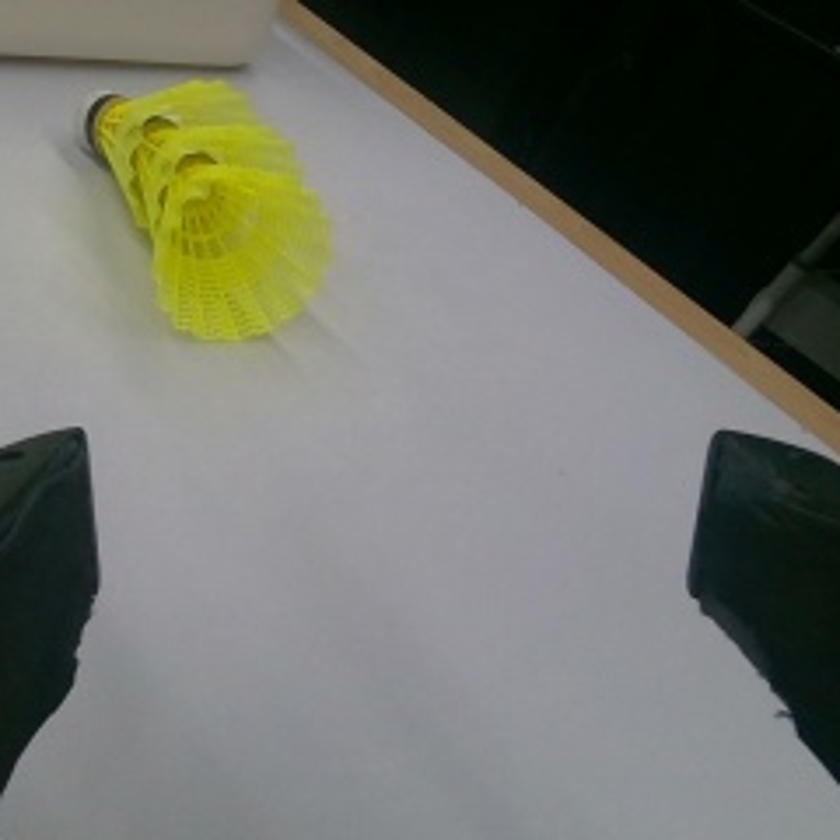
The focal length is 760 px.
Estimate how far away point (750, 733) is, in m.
0.233
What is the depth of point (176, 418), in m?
0.239
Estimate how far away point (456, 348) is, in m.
0.323
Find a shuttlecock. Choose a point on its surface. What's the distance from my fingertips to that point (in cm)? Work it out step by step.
Where the fingertips would meet: pixel (387, 464), depth ≈ 11.2 cm
Shuttlecock: pixel (222, 204), depth ≈ 27.0 cm
Ahead = object depth - fingertip depth = 27.0 - 11.2 = 15.8 cm
Right of the fingertips ≈ -4.6 cm
Down from the fingertips ≈ -8.3 cm
Total distance = √(ahead² + right² + down²) = √(15.8² + (-4.6)² + (-8.3)²) = 18.4 cm
